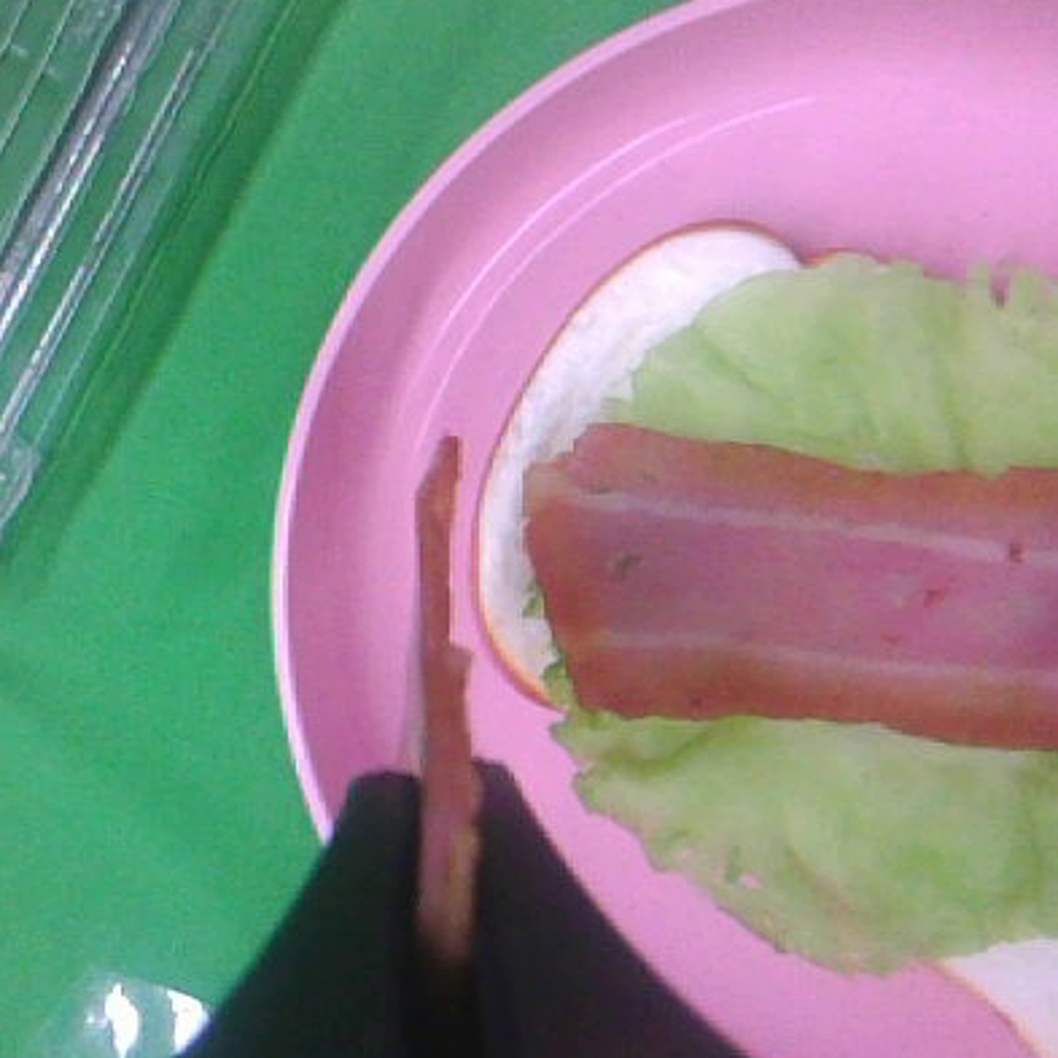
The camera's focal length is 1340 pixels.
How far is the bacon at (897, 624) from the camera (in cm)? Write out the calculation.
Actual span ~ 4.1 cm
Edges: (886, 725), (914, 473)
Apparent span = sqrt((914 - 886)**2 + (725 - 473)**2) = 254 px
Depth = focal length * actual span / apparent span = 1340 * 4.1 / 254 = 21.6 cm
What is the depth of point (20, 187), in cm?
30.0
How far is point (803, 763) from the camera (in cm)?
22.2
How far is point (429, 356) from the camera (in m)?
0.257
